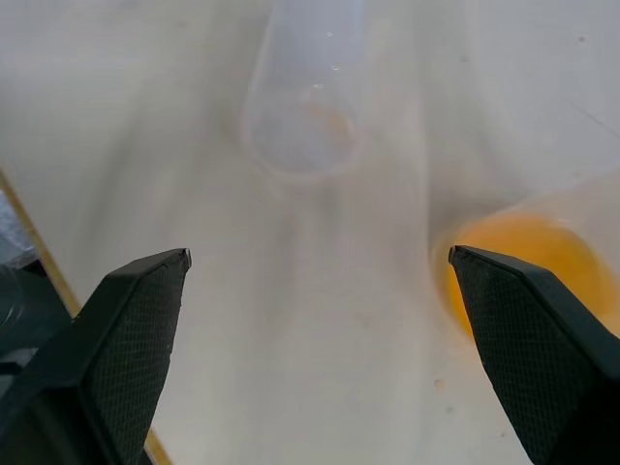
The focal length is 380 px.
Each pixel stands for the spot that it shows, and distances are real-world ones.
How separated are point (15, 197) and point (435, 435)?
0.281m

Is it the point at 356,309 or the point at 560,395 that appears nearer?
the point at 560,395

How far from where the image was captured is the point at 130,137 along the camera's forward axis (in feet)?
0.871

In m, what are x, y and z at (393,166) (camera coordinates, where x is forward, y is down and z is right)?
(0.271, -0.047, 0.063)

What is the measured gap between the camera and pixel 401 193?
0.856 ft

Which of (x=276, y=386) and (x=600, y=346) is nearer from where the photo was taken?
(x=600, y=346)

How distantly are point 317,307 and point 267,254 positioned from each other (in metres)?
0.044

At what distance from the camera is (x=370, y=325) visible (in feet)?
0.710

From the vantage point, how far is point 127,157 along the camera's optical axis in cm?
25.7

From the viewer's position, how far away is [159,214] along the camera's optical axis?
23.9 cm

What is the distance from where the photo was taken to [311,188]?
0.842ft

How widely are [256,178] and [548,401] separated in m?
0.216

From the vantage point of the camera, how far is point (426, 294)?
22.7 cm

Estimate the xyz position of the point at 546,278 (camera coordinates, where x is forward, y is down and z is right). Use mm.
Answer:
(73, 9, 47)

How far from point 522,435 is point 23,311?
0.527 metres

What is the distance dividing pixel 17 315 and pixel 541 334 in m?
0.528

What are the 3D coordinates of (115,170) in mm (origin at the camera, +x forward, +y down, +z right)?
(252, -41, -126)

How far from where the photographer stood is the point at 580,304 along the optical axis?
0.220 feet

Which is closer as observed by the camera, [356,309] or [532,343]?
[532,343]

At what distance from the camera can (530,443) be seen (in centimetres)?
6.8

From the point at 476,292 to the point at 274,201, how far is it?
173 mm
